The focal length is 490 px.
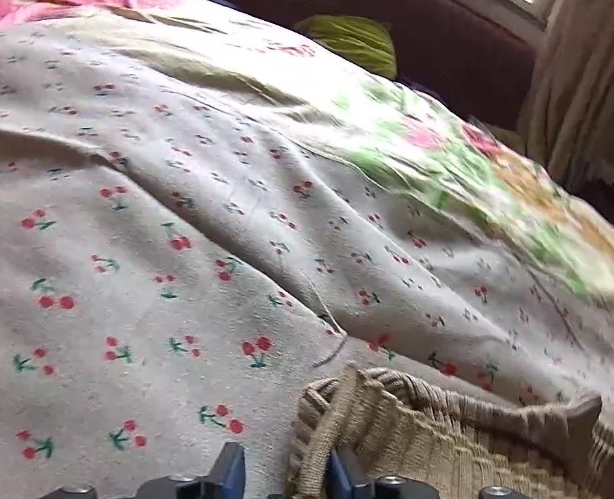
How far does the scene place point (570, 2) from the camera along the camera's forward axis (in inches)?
58.81

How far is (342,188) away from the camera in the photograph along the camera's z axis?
0.370m

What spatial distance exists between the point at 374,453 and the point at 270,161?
0.229 metres

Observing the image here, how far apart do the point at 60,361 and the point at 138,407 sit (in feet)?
0.101

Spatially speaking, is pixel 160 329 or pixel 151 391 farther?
pixel 160 329

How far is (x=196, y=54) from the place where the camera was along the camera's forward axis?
0.454 metres

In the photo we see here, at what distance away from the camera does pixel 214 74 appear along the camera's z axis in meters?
0.423

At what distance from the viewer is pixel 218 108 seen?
1.188 ft

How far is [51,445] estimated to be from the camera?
0.120 metres

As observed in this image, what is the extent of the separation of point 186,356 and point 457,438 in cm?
11.7

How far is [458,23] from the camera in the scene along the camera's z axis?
1690 mm

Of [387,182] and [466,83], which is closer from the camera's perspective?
[387,182]

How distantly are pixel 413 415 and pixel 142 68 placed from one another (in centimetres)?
32.5

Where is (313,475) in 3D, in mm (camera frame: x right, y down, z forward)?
(2, 69, 138)

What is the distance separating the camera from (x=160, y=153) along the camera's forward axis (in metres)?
0.260

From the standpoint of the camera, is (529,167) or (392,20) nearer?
(529,167)

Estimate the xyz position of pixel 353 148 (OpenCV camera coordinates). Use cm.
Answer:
(4.1, -9.1, 42.8)
